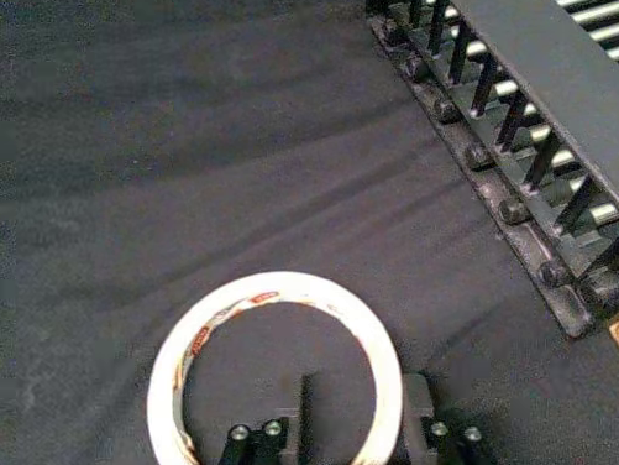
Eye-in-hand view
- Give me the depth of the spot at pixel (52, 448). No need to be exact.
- The camera is 0.18 m from the spot at pixel (52, 448).
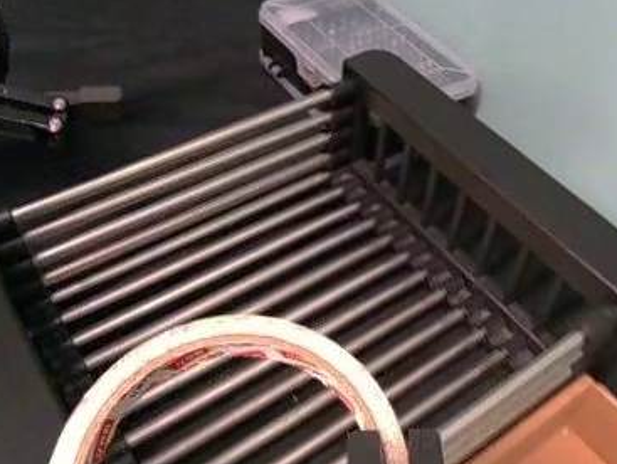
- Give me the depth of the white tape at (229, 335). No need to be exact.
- The camera is 0.20 m from the white tape at (229, 335).
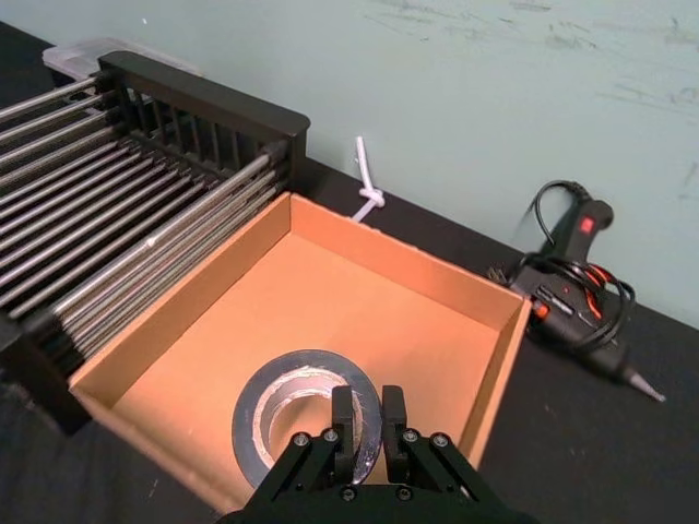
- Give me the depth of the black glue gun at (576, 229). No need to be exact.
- The camera is 0.31 m from the black glue gun at (576, 229).
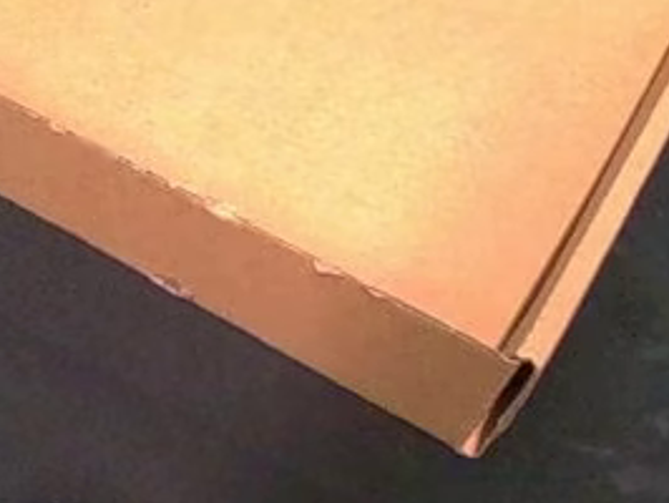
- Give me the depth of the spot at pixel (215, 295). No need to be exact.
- The camera is 0.23 m from the spot at pixel (215, 295).
